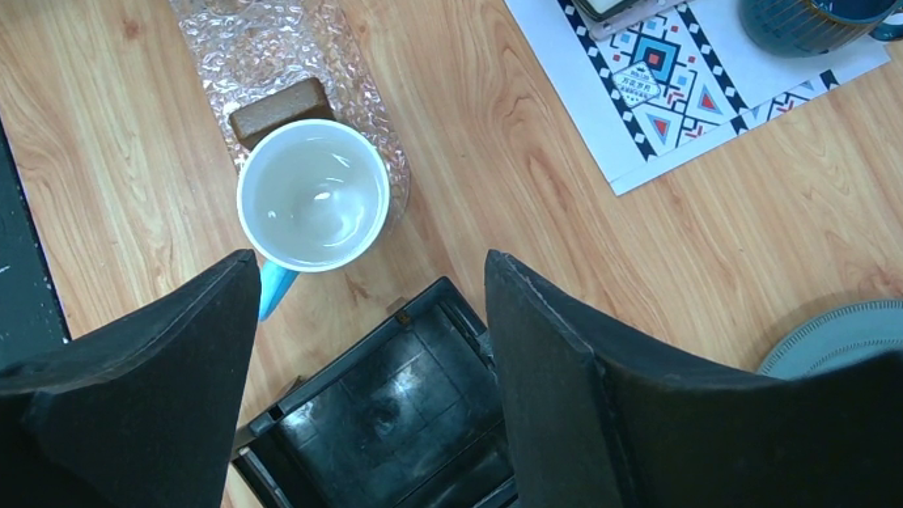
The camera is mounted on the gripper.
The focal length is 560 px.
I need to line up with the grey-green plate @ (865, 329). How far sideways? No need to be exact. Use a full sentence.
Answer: The off-center distance of the grey-green plate @ (865, 329) from the gripper centerline is 0.34 metres to the right.
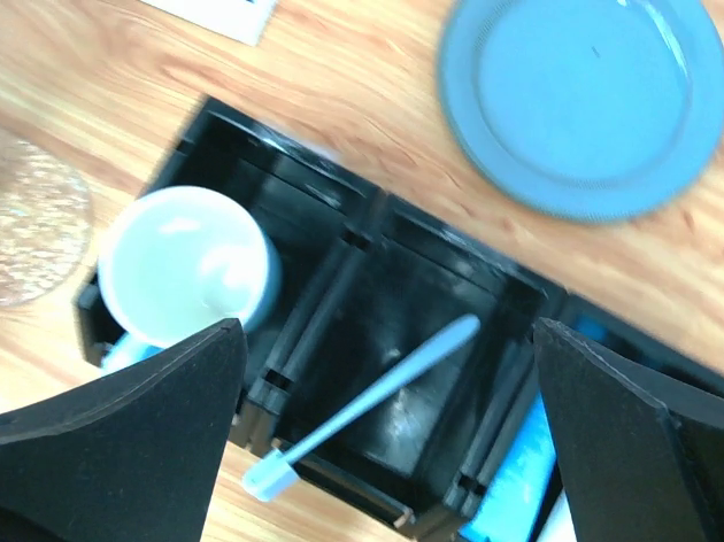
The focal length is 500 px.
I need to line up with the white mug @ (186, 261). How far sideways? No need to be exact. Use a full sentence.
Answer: The off-center distance of the white mug @ (186, 261) from the gripper centerline is 0.10 metres to the left.
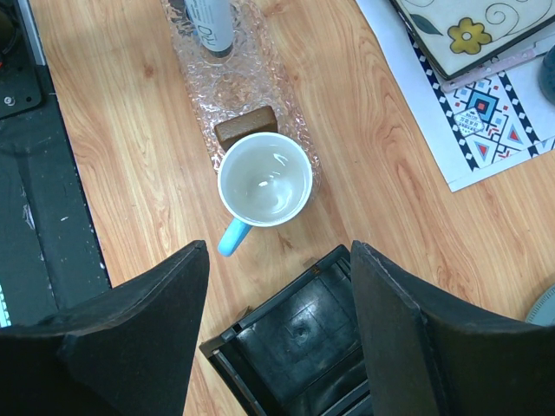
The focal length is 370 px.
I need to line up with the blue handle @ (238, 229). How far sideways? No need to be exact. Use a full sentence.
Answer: The off-center distance of the blue handle @ (238, 229) from the gripper centerline is 0.03 metres to the left.
